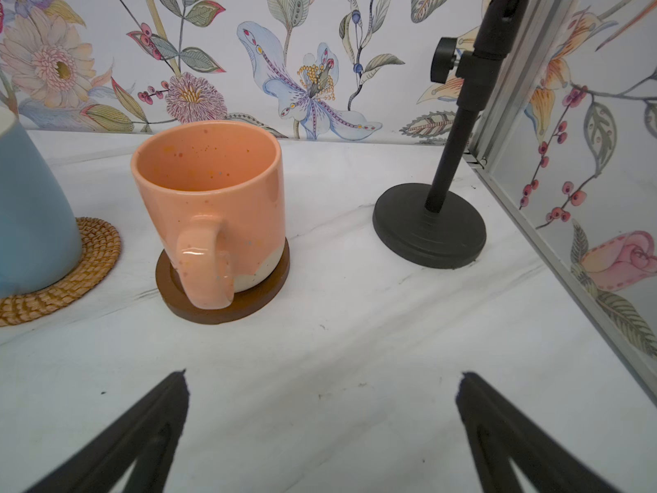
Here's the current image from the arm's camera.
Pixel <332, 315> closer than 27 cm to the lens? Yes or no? Yes.
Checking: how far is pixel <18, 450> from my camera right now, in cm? 14.5 cm.
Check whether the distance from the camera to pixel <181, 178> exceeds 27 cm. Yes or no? No.
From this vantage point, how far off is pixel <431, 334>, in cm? 21.2 cm.
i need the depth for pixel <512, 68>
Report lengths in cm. 38.2 cm.
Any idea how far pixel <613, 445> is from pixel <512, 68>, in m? 0.410 m.
